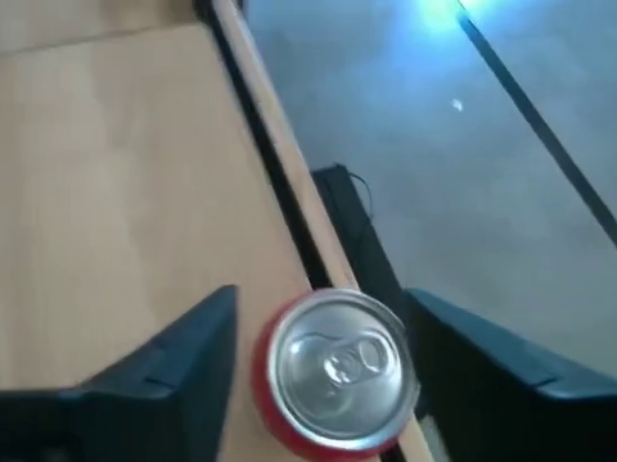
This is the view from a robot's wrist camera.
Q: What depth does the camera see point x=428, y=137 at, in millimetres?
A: around 1551 millimetres
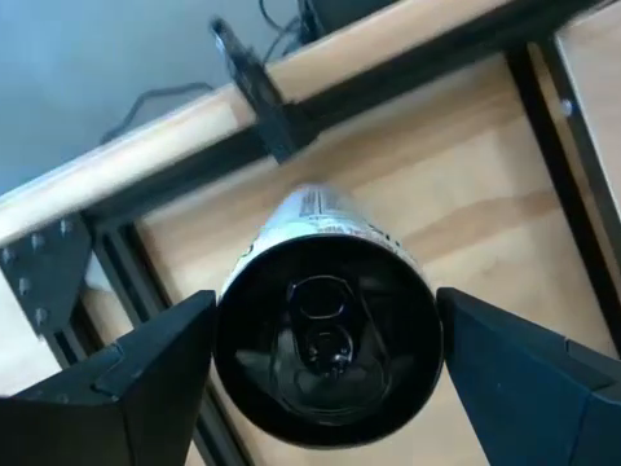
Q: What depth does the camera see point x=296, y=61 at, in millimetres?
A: around 222 millimetres
